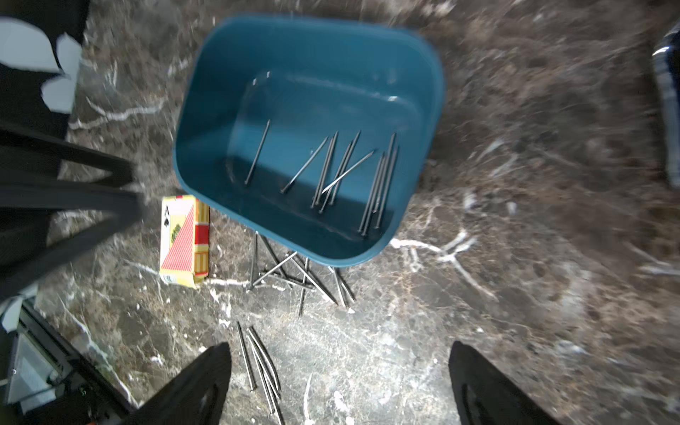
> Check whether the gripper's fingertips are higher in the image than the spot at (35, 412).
Yes
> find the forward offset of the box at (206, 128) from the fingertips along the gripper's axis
21.7 cm
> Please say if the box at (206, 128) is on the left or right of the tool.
Left
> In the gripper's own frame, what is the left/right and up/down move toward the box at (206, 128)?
14.9 cm to the left / 5.3 cm up
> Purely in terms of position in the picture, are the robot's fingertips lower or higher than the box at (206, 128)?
Lower
